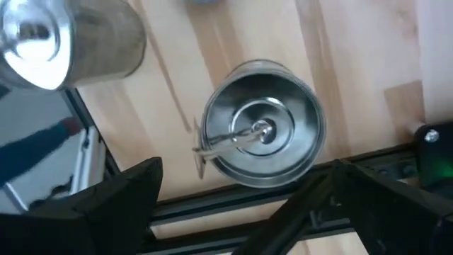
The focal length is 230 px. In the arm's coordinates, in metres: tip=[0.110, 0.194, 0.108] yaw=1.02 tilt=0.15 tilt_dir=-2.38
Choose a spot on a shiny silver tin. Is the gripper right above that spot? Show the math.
Shiny silver tin: at (261, 132)
Where the gripper would land: (251, 140)
Error right in the image ≈ 0.006 m
Error up in the image ≈ 0.005 m
Image right, in the arm's axes = (cos(yaw), sin(yaw)) = (cos(1.02), sin(1.02)) = (0.523, 0.852)
Image up, in the arm's axes = (-sin(yaw), cos(yaw)) = (-0.852, 0.523)
Move = error right × image right + error up × image up = 0.006 × (0.523, 0.852) + 0.005 × (-0.852, 0.523) = (-0.001, 0.008) m
New position = tip + move = (0.110, 0.194) + (-0.001, 0.008) = (0.109, 0.202) m
Length of the move = √((-0.001)² + 0.008²) = 0.008 m
Lined up (within 0.02 m)? 0.008 < 0.02, so yes
